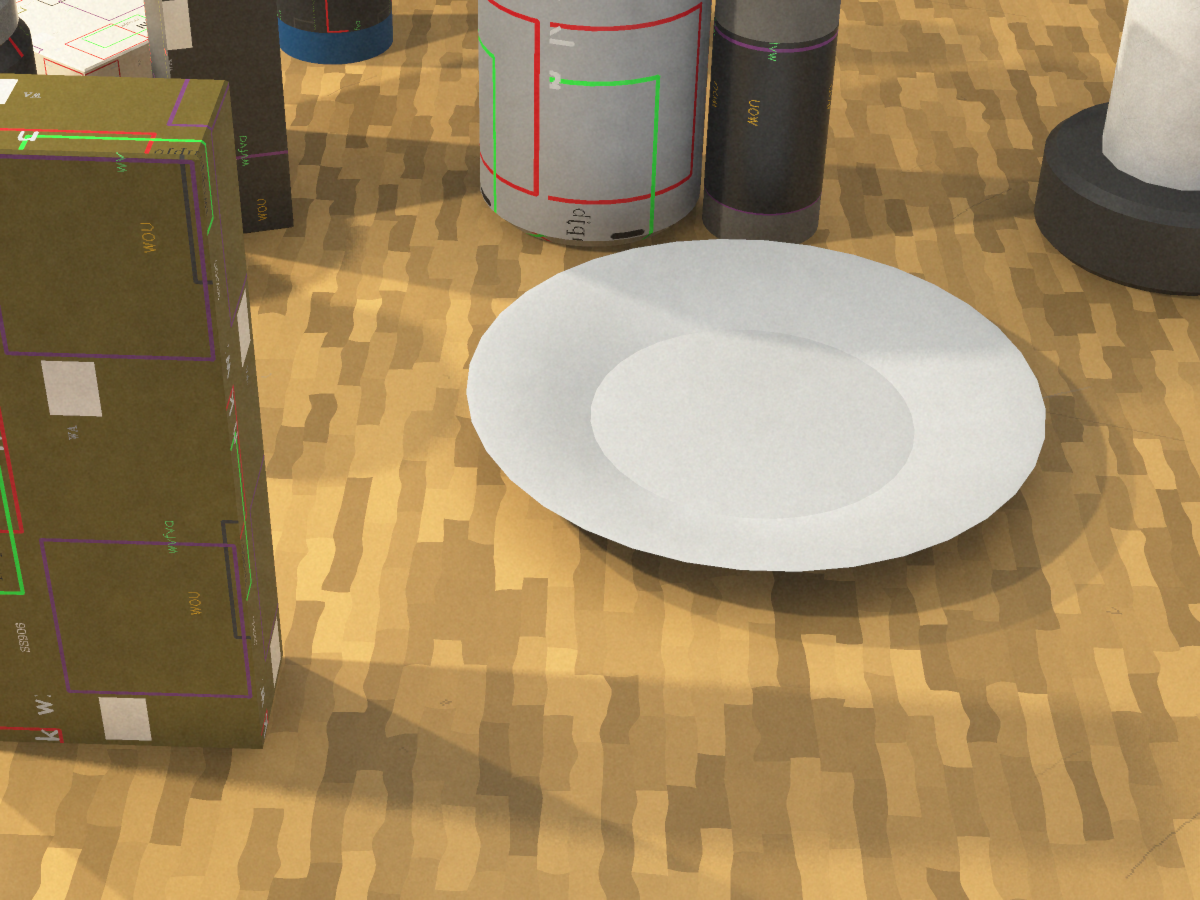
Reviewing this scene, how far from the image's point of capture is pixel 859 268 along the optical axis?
72.6 centimetres

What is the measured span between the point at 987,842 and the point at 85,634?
24.2 cm

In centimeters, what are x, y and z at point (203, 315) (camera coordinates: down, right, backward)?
(-3.1, -9.1, -46.2)

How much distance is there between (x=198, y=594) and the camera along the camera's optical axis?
0.513 metres

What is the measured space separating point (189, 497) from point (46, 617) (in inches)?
2.28

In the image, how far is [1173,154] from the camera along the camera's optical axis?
0.733 metres

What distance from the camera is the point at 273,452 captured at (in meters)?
0.655

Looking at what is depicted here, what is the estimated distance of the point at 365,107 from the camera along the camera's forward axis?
2.799 ft

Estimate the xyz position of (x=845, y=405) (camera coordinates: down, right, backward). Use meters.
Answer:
(-0.015, 0.083, -0.677)

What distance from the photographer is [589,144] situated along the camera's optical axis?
0.732m

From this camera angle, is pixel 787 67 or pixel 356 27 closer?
pixel 787 67

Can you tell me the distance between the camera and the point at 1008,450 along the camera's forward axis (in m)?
0.640

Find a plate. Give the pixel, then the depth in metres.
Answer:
(756,405), 0.676 metres

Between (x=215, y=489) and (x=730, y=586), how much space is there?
179mm

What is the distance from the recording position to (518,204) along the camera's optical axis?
75.8 centimetres

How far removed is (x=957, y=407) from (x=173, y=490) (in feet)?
0.936

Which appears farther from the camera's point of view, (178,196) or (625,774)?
(625,774)

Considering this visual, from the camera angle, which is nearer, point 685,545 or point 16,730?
point 16,730
